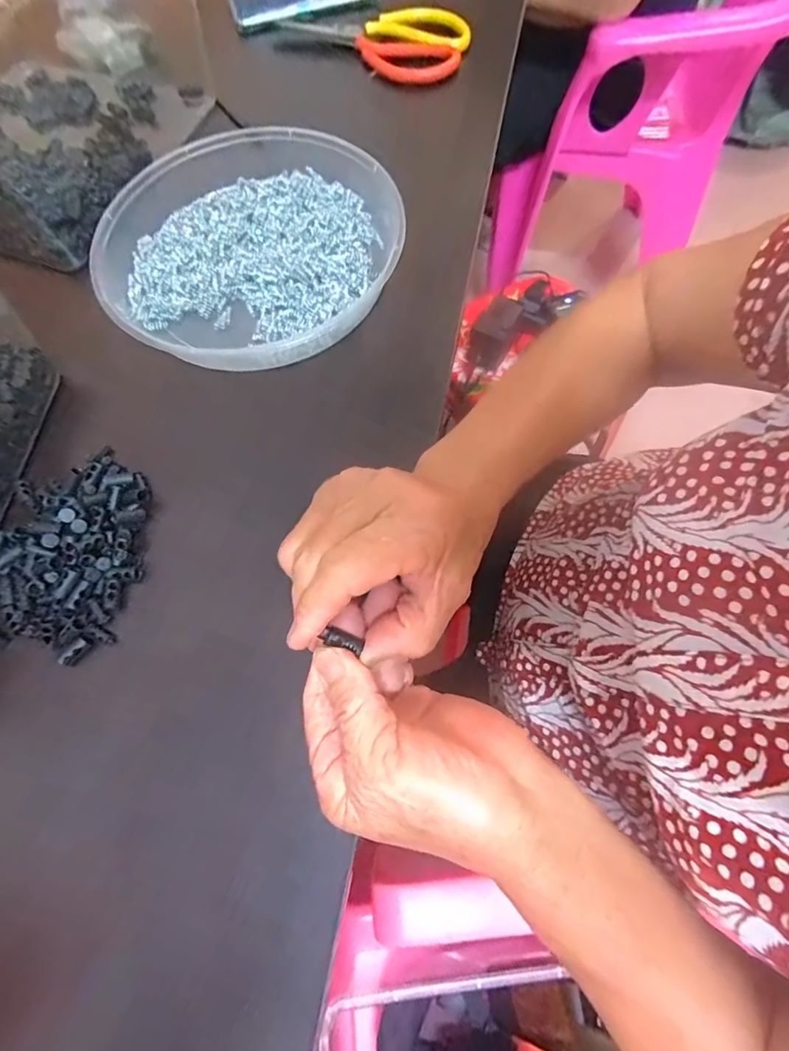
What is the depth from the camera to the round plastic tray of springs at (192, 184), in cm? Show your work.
Edge pixels: (90, 248), (403, 248)
True span parallel to the image plane ≈ 25.2 cm
Span in pixels = 403 - 90 = 313 px
Focal length ≈ 480 px
Depth = focal length × true span / span in pixels = 480 × 25.2 / 313 = 38.6 cm
